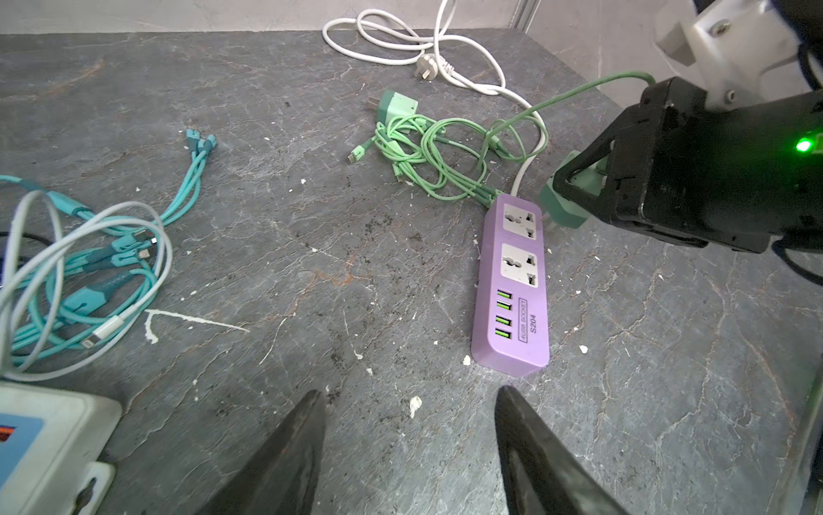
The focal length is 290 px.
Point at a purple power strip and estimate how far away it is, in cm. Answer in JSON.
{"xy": [515, 355], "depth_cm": 20.5}
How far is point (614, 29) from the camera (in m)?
0.58
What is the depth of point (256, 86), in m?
0.35
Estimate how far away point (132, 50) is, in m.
0.34
